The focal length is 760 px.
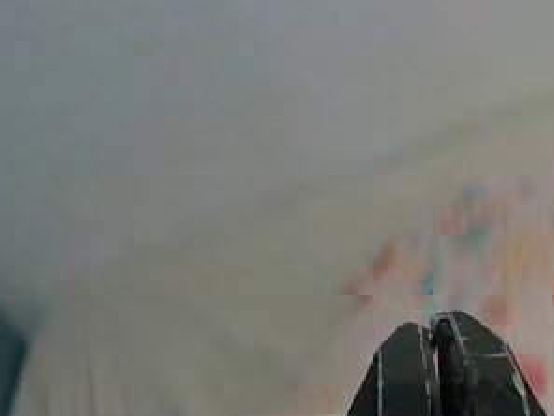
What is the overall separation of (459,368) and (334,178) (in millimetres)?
810

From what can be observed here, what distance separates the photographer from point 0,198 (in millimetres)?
870

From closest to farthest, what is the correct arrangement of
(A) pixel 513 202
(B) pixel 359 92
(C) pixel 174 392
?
(A) pixel 513 202, (C) pixel 174 392, (B) pixel 359 92

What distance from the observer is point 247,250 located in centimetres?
85.5

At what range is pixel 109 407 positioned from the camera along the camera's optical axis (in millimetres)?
749

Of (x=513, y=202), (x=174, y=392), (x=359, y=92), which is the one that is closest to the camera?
(x=513, y=202)

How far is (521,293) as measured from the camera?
1.478 feet

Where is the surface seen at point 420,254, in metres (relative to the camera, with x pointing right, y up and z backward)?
(0.104, -0.034, -0.542)

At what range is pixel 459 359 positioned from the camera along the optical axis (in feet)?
0.28

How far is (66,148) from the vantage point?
2.800ft

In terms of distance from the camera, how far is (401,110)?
0.86m

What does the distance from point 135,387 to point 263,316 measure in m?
0.14

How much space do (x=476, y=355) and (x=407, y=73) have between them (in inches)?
30.77

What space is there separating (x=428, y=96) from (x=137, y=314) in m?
0.40

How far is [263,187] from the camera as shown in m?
0.89

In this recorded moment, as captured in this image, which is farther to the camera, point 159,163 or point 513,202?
point 159,163

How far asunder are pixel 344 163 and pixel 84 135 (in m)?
0.28

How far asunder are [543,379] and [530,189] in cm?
17.3

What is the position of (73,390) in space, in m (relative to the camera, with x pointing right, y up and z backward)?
(-0.203, -0.185, -0.788)

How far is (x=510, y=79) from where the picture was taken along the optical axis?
0.86 m

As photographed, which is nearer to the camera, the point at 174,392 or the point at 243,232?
the point at 174,392

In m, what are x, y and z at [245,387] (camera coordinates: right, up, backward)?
(-0.029, -0.165, -0.700)

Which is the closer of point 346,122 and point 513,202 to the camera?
point 513,202
